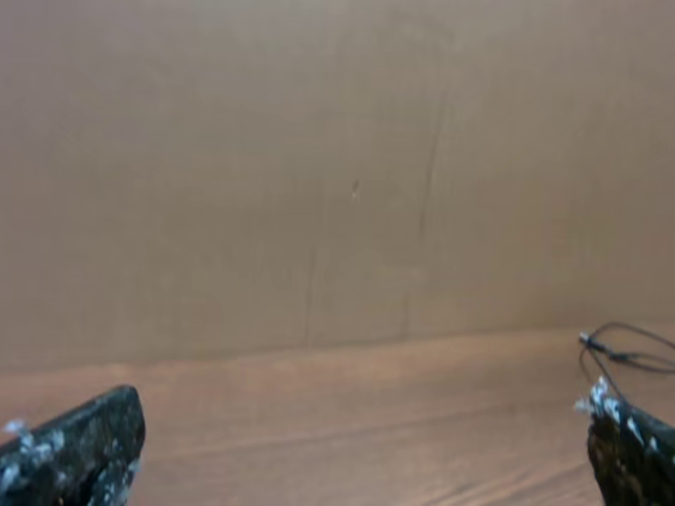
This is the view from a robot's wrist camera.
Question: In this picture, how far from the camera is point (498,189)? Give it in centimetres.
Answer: 62.1 centimetres

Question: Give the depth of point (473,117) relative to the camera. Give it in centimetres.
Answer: 57.0 centimetres

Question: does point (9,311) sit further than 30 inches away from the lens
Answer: no

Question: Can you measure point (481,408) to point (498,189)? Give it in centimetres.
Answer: 29.4 centimetres

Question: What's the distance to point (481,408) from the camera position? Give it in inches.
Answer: 21.5 inches

